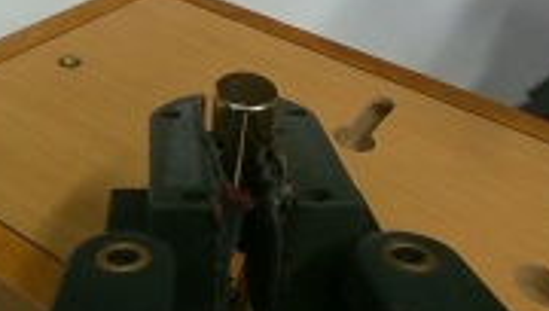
**Question:** Give a pixel on a wooden board, and its distance along the optical axis in inches. If it isn't there, say "unknown".
**Answer:** (22, 120), 6 in

